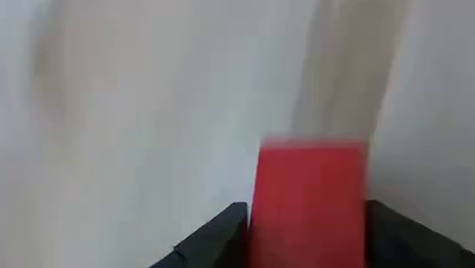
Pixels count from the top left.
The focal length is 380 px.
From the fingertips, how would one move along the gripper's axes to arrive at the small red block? Move 0.1 cm right, 1.1 cm up and 0.3 cm back.
